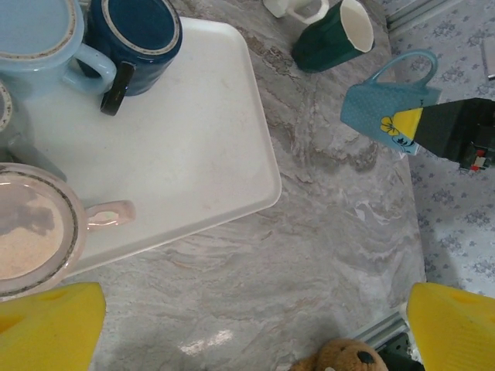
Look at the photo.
> Going from the pink mug located at column 23, row 232 to the teal mug located at column 383, row 97, what are the camera-frame left/right, up/down and forward/back distances? Report lengths in millimetres. Positive means right and down and forward.
(295, -135, 186)
> If you use the dark blue mug located at column 135, row 35 as a reference, is the light blue mug located at column 35, row 39 on the left or the right in the photo?
left
> If someone dragged the dark blue mug located at column 135, row 35 to the pink mug located at column 23, row 232, would that drag bring the object closer to the camera or farther from it?
closer
> So the gripper's too close to the dark blue mug located at column 135, row 35 — which way should it move in the image, up or down?
down
